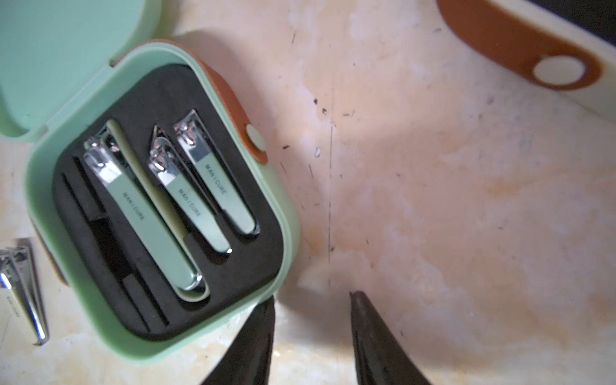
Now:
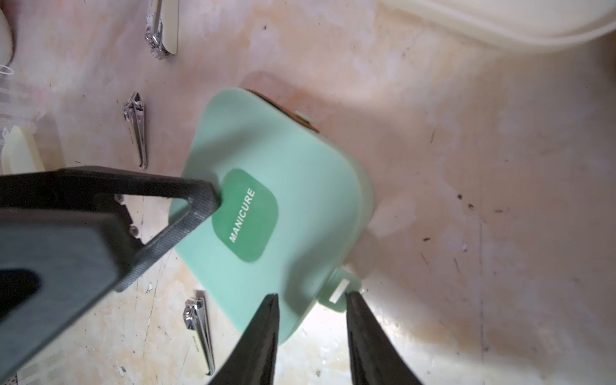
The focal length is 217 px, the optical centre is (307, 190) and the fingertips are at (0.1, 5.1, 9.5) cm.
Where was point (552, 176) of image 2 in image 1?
[386, 81]
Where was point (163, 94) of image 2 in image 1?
out of view
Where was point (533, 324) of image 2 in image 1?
[367, 220]
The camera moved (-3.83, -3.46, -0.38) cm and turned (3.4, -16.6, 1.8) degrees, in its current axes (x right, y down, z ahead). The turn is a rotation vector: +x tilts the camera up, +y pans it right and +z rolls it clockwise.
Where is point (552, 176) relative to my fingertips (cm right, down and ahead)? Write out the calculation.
In image 1: (386, 81)
Lens distortion: small
Without the rotation = (386, 81) rotated by (-3.4, 16.6, -1.8) degrees = (460, 77)
Parallax in y = 77 - 176 = -99 px
Pixels from centre = 77 - 190 = -113 px
Depth = (focal length * move down - pixels from centre * move ahead) / parallax = (217 * (-3.46) - (-113) * (-0.38)) / (-99) = (-750.82 - 42.94) / (-99) = -793.76 / (-99) = 8.0 cm
Right of the camera = (x - centre x) * depth / focal length = (552 - 307) * 8.0 / 217 = 9.0 cm
Down from the camera = (y - centre y) * depth / focal length = (176 - 190) * 8.0 / 217 = -0.5 cm
From the fingertips = (right, down, depth) - fingertips = (9.0, -0.5, 8.0) - (0.1, 5.1, 9.5) = (8.9, -5.6, -1.5) cm
Between the fingers? no
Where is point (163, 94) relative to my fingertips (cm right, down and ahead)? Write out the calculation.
In image 1: out of view, so can't triangulate
Depth ~ 19.1 cm
Right of the camera ~ -12.8 cm
Down from the camera ~ -7.9 cm
From the fingertips = (right, down, depth) - fingertips = (-12.8, -7.9, 19.1) - (0.1, 5.1, 9.5) = (-12.9, -13.0, 9.6) cm
Between the fingers? no
